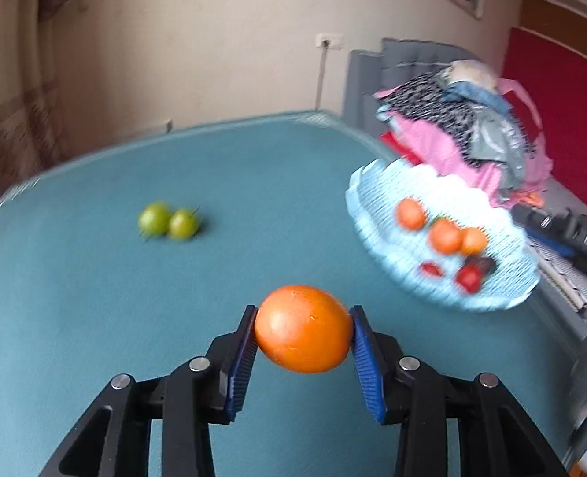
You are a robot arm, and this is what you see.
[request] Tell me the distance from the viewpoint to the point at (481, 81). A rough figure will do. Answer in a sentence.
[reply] The estimated depth of the point at (481, 81) from the camera is 1.07m.
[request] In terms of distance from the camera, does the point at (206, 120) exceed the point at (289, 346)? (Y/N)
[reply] Y
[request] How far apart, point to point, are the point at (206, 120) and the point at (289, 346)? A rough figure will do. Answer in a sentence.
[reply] In the real scene, the point at (206, 120) and the point at (289, 346) are separated by 1.52m, point to point.
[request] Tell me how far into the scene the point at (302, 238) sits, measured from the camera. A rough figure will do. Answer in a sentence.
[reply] The picture puts the point at (302, 238) at a depth of 0.27m.
